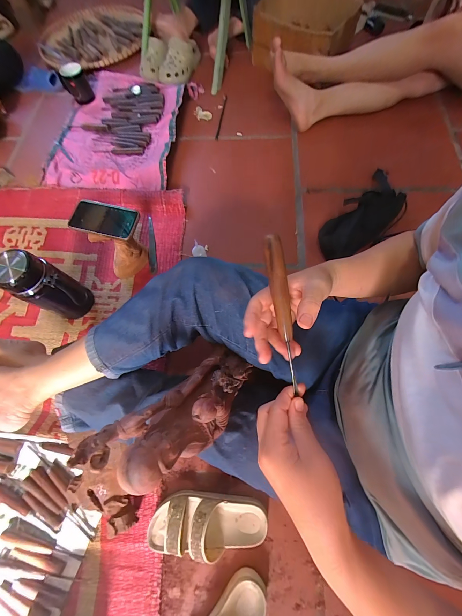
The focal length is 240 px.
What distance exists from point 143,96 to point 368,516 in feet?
4.293

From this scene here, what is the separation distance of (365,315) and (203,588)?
0.588 meters

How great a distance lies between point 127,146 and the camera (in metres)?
0.843

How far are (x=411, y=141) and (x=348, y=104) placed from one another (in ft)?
0.848

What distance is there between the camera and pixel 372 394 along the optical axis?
29.9 centimetres

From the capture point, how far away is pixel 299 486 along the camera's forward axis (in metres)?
0.209

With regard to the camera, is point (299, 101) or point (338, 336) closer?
point (338, 336)

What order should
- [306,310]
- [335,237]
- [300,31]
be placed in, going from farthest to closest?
[300,31], [335,237], [306,310]

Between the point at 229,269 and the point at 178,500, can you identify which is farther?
the point at 178,500

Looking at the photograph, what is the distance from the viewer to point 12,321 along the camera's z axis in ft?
2.160

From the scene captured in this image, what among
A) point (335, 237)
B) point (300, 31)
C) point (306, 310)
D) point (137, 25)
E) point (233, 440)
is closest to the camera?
point (306, 310)

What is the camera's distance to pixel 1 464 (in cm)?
53.1

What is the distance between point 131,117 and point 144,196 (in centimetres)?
38.5

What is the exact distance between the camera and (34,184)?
812 mm

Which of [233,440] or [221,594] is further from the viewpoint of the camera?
[221,594]

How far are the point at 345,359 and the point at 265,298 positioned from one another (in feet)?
0.623

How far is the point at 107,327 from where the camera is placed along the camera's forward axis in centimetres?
40.5

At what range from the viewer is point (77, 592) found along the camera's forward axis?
0.464 m

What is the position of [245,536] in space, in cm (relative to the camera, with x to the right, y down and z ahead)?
(2.7, 43.1, 46.0)

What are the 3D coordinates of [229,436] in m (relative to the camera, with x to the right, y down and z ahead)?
(-0.002, 0.196, 0.371)

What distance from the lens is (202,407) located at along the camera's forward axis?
0.307 m

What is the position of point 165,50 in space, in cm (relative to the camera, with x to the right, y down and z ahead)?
(-23.0, -91.1, 85.8)

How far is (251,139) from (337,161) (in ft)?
1.073
